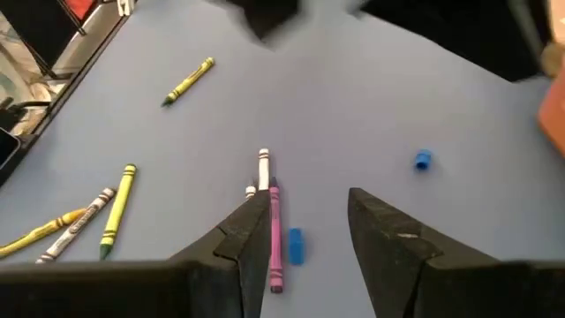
- horizontal and vertical fingertip correction for the pink crayon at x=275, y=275: left 14 millimetres; down 88 millimetres
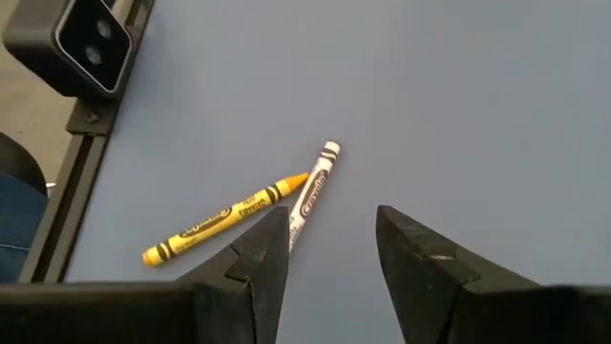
- horizontal and vertical fingertip correction for the yellow crayon at x=162, y=252: left 80 millimetres; down 35 millimetres
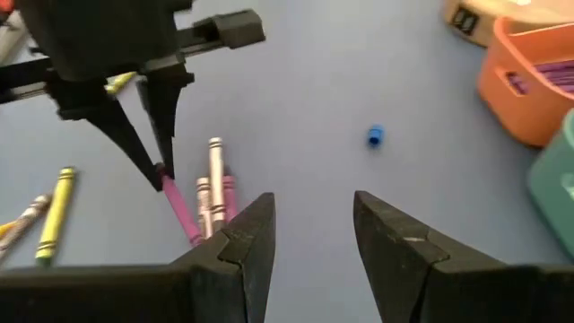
- horizontal and vertical fingertip correction for the orange tray at x=531, y=112: right 160 millimetres; up 16 millimetres
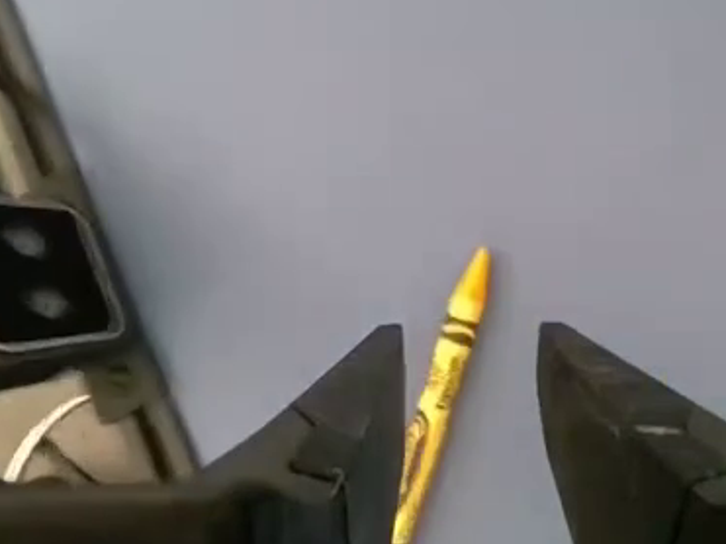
- horizontal and vertical fingertip correction for the yellow crayon: left 8 millimetres; down 48 millimetres
